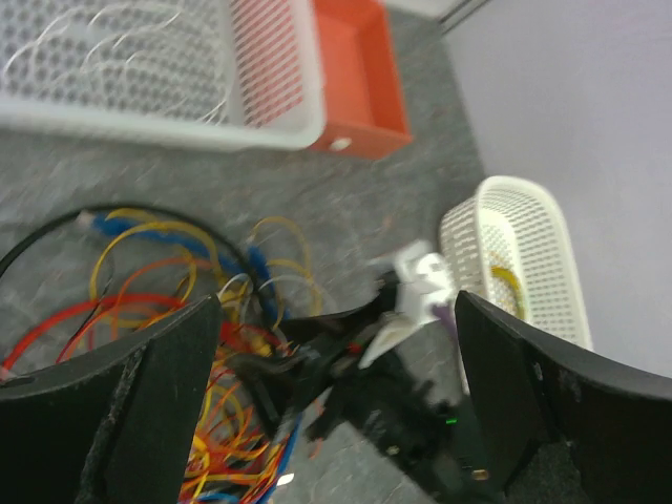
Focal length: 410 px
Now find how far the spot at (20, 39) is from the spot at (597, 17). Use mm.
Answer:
697 mm.
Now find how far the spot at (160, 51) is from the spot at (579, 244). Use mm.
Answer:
645 mm.
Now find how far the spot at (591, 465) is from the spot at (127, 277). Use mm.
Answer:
349 mm.
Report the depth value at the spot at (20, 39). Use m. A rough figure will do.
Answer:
0.32 m.
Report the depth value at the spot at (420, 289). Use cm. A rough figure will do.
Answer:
23 cm.
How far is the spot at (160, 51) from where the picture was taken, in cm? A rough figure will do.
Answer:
39 cm.
